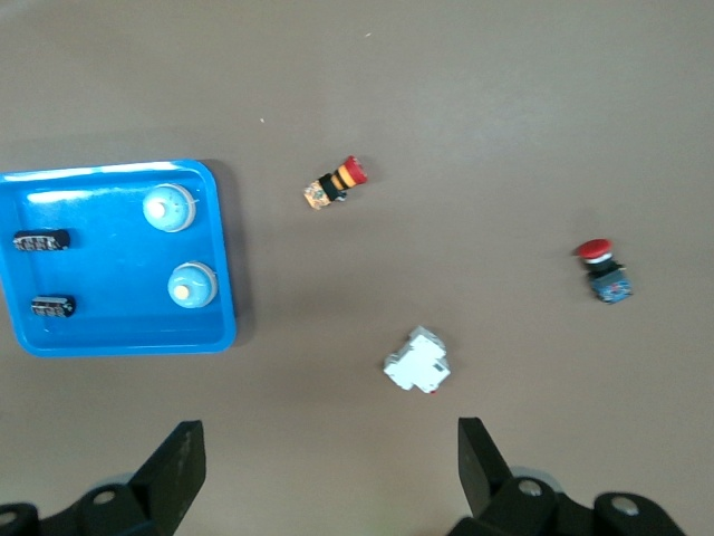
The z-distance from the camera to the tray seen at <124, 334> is 63.3 cm.
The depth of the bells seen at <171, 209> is 54.8 cm.
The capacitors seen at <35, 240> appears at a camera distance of 58.0 cm.
